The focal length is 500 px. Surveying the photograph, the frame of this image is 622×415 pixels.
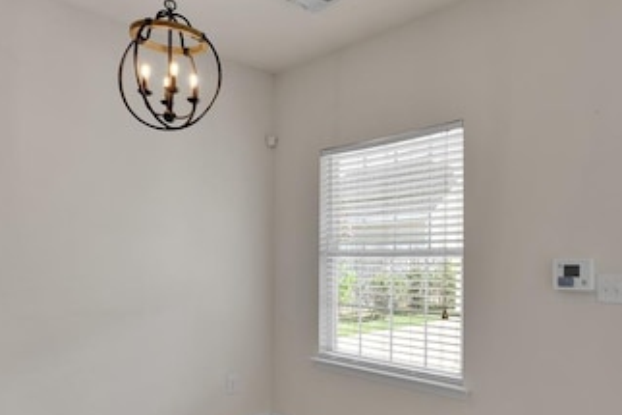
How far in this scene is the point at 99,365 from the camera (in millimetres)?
3394

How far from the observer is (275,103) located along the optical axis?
172 inches

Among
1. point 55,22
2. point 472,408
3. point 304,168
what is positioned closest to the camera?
point 472,408

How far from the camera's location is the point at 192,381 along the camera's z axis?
12.3ft

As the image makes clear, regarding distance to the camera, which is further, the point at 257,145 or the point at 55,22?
the point at 257,145

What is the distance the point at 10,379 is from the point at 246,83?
8.41ft

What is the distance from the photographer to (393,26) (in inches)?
134

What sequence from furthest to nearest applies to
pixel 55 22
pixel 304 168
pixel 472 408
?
pixel 304 168
pixel 55 22
pixel 472 408

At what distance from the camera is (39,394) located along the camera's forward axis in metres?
3.18

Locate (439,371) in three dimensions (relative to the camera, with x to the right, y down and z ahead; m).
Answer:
(0.81, 1.02, 2.95)

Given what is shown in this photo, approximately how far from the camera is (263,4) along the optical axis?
3.28 metres

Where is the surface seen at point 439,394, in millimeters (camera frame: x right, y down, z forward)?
(799, 1156, 2905)

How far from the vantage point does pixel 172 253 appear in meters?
3.77

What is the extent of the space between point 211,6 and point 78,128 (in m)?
1.12

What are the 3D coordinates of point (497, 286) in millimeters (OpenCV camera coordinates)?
(1065, 452, 2681)

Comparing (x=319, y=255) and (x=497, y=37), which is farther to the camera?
(x=319, y=255)

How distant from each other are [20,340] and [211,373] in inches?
49.7

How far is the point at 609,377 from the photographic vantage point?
215 centimetres

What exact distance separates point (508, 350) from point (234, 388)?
89.0 inches

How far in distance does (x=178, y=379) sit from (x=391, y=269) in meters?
1.73

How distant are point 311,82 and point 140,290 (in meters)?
1.98

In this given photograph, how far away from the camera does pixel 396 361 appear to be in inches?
127
